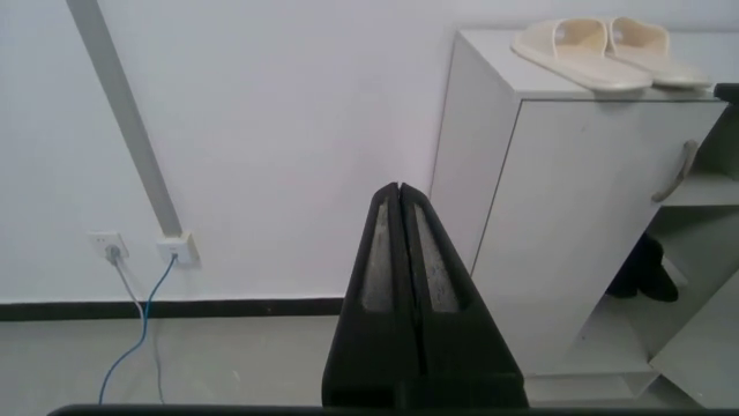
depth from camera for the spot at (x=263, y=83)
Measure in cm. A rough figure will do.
around 45 centimeters
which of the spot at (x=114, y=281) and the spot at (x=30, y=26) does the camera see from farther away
the spot at (x=114, y=281)
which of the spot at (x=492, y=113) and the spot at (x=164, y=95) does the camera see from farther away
the spot at (x=164, y=95)
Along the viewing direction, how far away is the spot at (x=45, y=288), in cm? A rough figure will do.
around 64 centimeters
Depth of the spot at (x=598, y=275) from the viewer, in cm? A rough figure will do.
around 43 centimeters
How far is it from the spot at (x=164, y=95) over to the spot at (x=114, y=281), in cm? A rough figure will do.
around 37 centimeters
